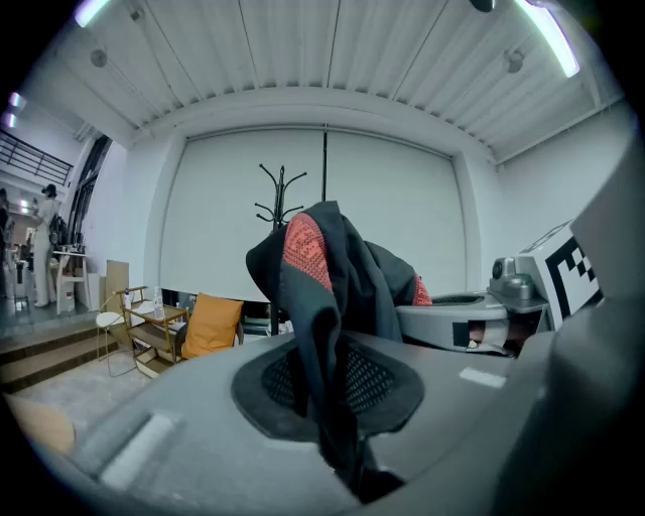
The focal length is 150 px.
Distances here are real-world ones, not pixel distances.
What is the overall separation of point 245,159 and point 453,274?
2.525 metres

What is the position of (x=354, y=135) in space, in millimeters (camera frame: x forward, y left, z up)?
(1399, -349, 1331)

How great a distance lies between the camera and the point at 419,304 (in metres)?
0.136

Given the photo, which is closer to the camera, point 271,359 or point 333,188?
point 271,359

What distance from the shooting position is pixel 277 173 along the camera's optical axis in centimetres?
131.3

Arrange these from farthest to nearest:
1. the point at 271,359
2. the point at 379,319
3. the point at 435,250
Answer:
the point at 435,250
the point at 379,319
the point at 271,359

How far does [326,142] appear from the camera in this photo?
1.369 meters

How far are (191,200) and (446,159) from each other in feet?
10.186

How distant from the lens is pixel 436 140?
50.42 inches

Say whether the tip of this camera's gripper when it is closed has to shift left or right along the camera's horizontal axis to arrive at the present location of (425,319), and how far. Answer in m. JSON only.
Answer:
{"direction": "right", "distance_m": 0.074}

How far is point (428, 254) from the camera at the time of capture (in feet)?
4.457

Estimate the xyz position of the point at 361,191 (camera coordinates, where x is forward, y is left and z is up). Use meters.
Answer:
(1.352, -0.366, 0.609)

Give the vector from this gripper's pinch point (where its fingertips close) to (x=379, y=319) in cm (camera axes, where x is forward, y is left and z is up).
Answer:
(0.0, -3.7, 0.3)

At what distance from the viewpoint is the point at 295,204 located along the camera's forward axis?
4.275 feet

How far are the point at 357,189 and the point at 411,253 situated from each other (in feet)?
2.630

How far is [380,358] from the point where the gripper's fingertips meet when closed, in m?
0.048

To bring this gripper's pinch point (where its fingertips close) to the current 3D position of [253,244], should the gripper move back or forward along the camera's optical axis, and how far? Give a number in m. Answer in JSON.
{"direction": "forward", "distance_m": 1.151}

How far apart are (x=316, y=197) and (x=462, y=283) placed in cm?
186.1

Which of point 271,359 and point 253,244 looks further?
point 253,244

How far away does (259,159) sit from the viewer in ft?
4.314

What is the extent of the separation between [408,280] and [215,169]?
6.283 ft

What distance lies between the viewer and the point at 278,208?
0.888 metres

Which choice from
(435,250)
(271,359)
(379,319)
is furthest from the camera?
(435,250)

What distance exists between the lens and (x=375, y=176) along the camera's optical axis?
4.514ft

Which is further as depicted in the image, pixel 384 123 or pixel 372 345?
pixel 384 123

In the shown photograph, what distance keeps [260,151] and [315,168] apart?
622mm

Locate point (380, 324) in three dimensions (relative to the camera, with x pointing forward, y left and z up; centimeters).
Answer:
(10.9, -4.5, -5.3)
